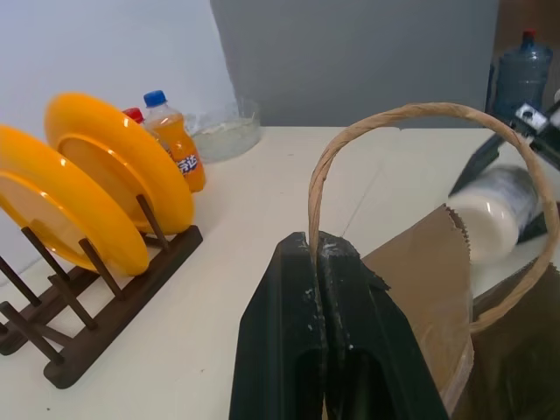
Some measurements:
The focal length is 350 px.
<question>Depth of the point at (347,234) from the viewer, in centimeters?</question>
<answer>38</answer>
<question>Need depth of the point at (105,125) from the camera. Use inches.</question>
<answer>12</answer>
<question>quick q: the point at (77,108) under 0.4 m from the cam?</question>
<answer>yep</answer>
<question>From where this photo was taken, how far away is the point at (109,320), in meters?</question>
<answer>0.33</answer>
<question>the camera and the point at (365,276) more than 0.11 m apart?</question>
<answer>nope</answer>
